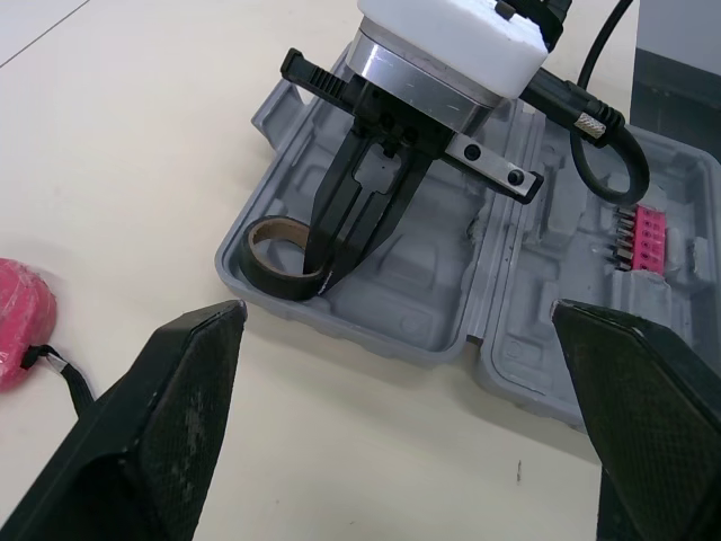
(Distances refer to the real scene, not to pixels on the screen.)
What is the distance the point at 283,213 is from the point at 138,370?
0.542ft

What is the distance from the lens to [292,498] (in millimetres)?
174

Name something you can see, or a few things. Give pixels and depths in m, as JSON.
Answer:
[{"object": "open tool case", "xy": [372, 328], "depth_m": 0.205}]

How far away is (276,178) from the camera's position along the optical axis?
22.9cm

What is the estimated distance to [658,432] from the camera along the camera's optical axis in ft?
0.215

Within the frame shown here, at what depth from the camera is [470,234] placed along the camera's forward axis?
233 mm

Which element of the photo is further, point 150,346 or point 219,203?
point 219,203

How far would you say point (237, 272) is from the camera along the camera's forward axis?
0.202m

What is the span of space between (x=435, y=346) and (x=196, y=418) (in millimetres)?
147

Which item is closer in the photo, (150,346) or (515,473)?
(150,346)

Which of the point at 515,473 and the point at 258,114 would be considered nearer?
the point at 515,473

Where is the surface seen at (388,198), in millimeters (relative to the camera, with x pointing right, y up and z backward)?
(10, 30, -181)

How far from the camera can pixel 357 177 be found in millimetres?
223

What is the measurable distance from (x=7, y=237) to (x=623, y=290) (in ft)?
1.005

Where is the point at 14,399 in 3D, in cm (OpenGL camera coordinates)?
(-14.3, -5.2, -17.7)

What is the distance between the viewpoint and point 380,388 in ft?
0.658

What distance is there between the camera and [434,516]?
178mm

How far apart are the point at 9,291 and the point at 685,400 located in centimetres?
22.7
